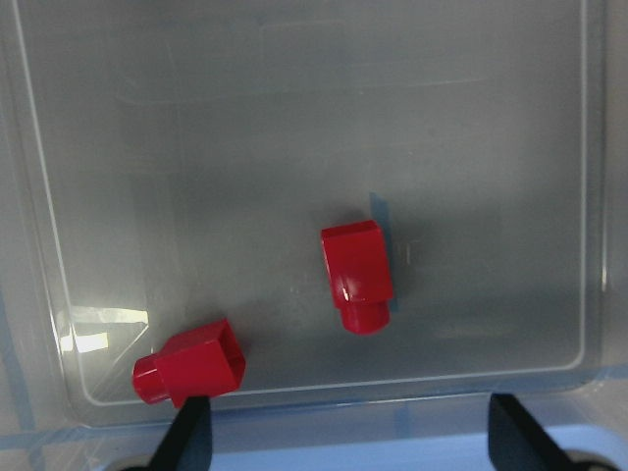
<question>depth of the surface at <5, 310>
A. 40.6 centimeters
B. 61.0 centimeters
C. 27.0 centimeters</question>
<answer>C</answer>
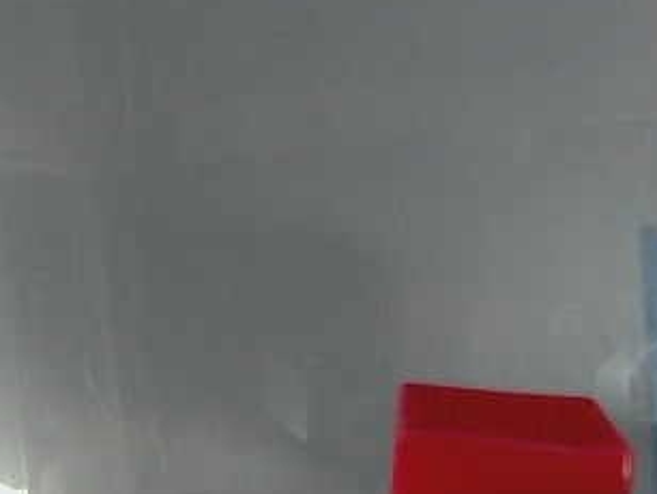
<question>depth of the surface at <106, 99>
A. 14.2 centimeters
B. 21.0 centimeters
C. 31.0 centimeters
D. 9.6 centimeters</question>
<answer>B</answer>
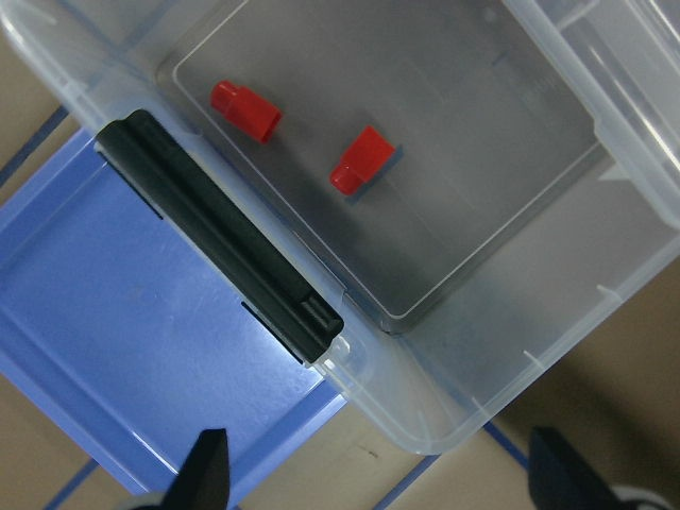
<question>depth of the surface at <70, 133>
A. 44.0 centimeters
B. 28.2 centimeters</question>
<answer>A</answer>
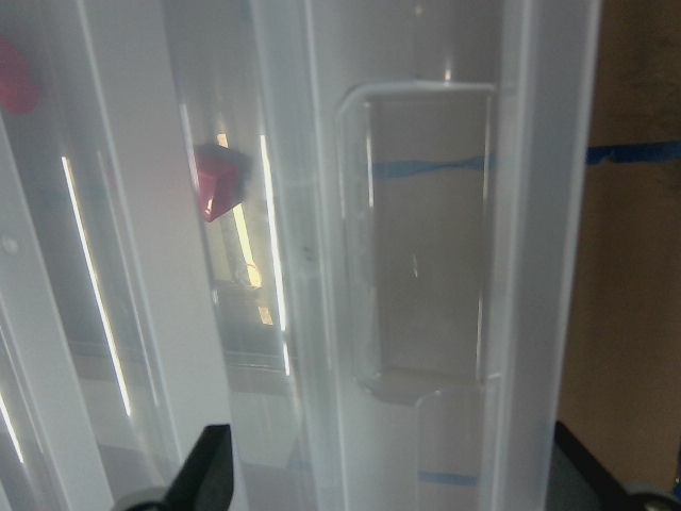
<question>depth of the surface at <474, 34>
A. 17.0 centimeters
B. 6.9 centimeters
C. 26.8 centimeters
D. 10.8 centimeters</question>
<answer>C</answer>
